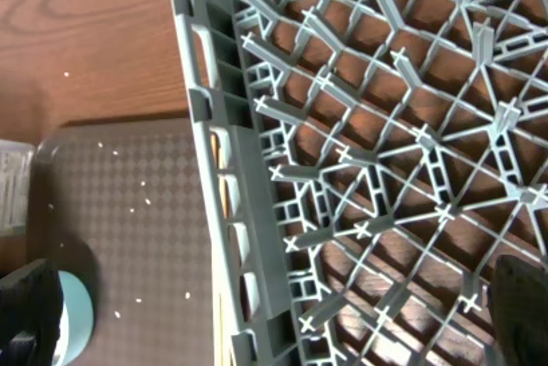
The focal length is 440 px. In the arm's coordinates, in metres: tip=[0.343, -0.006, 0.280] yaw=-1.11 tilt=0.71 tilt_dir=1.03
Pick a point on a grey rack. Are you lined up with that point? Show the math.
Grey rack: at (319, 196)
Spot straight below the gripper: (427, 228)
Error right in the picture ≈ -0.089 m
Error up in the picture ≈ 0.025 m
Picture right, in the arm's axes = (cos(yaw), sin(yaw)) = (cos(-1.11), sin(-1.11)) = (0.445, -0.896)
Picture up, in the arm's axes = (-sin(yaw), cos(yaw)) = (0.896, 0.445)
Move = error right * picture right + error up * picture up = -0.089 * (0.445, -0.896) + 0.025 * (0.896, 0.445) = (-0.017, 0.091) m
Target = tip + move = (0.343, -0.006) + (-0.017, 0.091) = (0.326, 0.085) m
Length of the move = sqrt((-0.017)^2 + 0.091^2) = 0.093 m
Lined up (within 0.02 m)? 0.093 >= 0.02, so no
